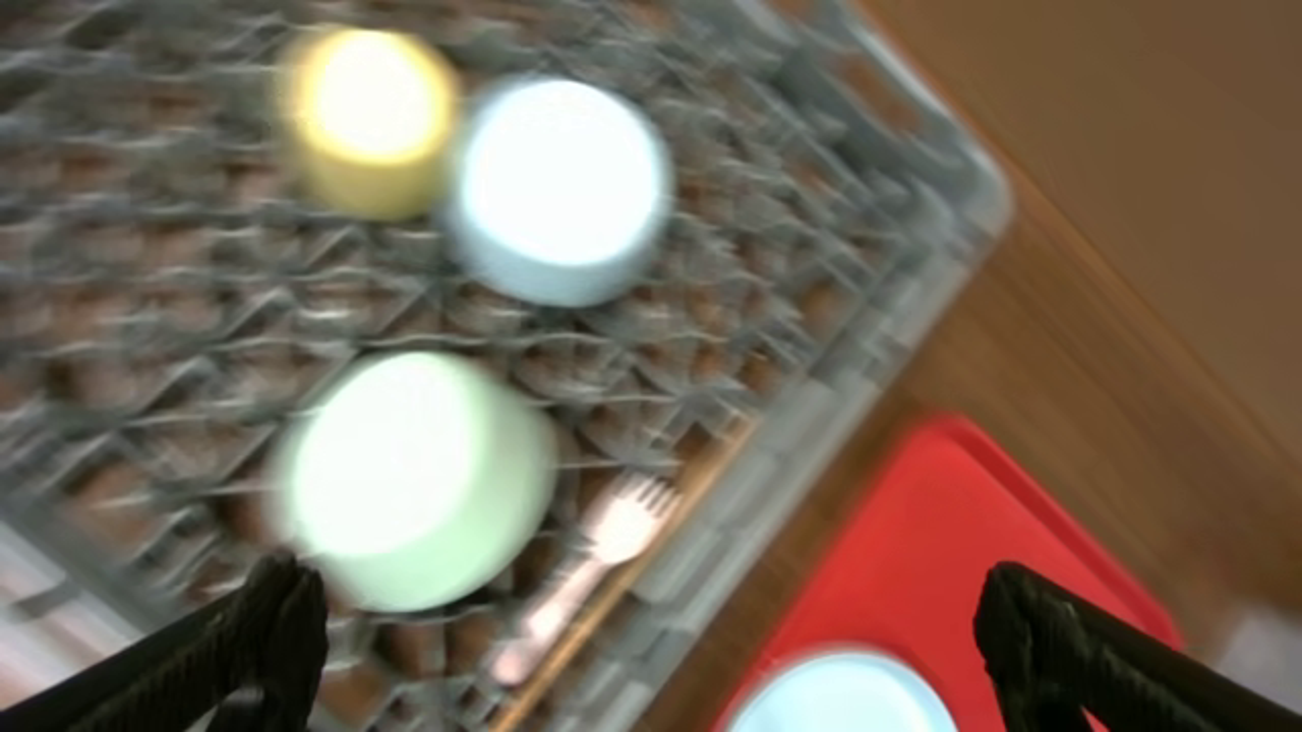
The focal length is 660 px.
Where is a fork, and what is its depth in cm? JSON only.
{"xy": [631, 511], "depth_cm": 33.8}
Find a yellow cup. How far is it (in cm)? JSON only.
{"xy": [369, 90], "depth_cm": 27.2}
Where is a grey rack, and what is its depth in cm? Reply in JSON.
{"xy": [200, 293], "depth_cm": 35.6}
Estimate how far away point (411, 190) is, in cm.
30.8
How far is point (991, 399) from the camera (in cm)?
49.3
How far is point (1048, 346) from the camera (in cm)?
51.4
